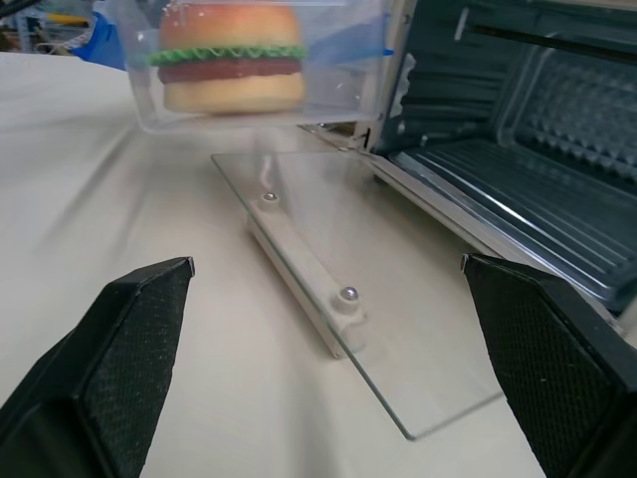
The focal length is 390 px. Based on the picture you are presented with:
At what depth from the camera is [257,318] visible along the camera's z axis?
0.736 feet

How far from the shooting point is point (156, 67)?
0.801 feet

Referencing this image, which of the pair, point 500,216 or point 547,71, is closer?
point 500,216

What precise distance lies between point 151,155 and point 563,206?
1.256 feet

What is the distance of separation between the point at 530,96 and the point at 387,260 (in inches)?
11.20

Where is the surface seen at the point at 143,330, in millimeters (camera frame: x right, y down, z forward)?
(-32, 17, 73)

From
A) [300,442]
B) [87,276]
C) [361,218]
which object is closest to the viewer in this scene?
[300,442]

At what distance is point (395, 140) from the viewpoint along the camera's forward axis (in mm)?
379

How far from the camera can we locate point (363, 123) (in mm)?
369

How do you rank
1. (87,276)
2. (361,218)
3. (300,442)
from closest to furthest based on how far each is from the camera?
(300,442) → (87,276) → (361,218)

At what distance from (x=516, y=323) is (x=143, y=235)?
0.26 m

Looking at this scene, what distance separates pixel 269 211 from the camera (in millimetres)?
277

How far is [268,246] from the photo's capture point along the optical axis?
0.26m

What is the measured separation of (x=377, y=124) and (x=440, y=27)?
96 millimetres

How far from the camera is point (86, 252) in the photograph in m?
0.26

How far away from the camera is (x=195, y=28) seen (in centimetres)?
22.8

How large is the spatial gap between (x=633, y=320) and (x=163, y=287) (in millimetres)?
236

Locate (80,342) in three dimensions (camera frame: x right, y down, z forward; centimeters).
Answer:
(-3.7, 1.7, 6.2)

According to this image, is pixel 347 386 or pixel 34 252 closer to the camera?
pixel 347 386

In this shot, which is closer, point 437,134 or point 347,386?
point 347,386

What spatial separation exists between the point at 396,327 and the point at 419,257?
0.08 meters

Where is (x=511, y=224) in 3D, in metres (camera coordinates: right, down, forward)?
(0.146, -0.010, 0.288)

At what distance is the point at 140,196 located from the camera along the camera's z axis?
32.7 cm
